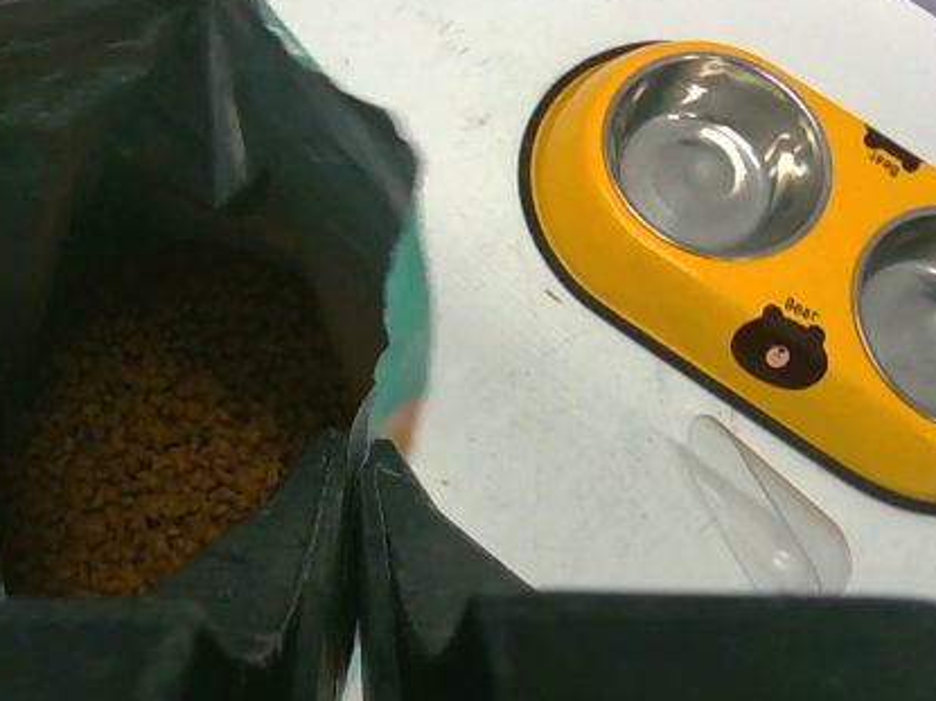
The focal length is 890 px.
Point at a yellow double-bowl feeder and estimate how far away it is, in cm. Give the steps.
Location: (849, 294)
Edge pixels: (727, 397), (893, 142)
Apparent size = √((893 - 727)² + (397 - 142)²) = 304 px
Actual size ≈ 18.7 cm
Distance = focal length · actual size / apparent size = 890 · 18.7 / 304 = 54.7 cm
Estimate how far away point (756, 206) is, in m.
0.55
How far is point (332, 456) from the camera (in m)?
0.13
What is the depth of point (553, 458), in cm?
50.7
